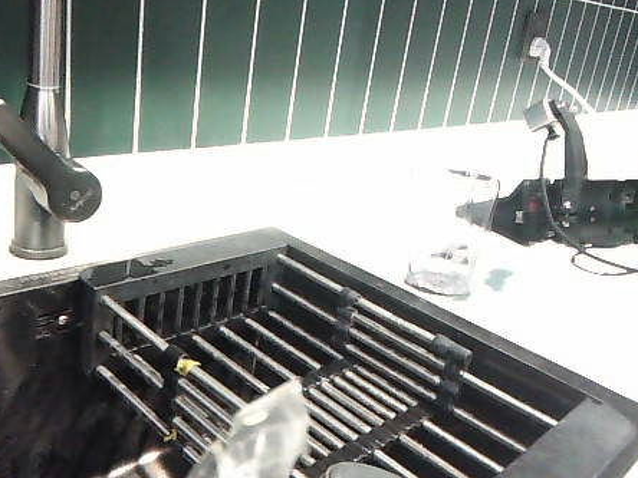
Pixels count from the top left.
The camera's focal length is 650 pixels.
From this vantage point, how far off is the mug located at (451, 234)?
23.2 inches
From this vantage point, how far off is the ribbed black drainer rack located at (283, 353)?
23.7 inches
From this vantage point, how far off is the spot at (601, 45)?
58.2 inches
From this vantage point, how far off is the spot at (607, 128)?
59.9 inches
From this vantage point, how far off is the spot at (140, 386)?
20.0 inches
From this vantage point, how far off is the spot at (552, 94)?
54.4 inches
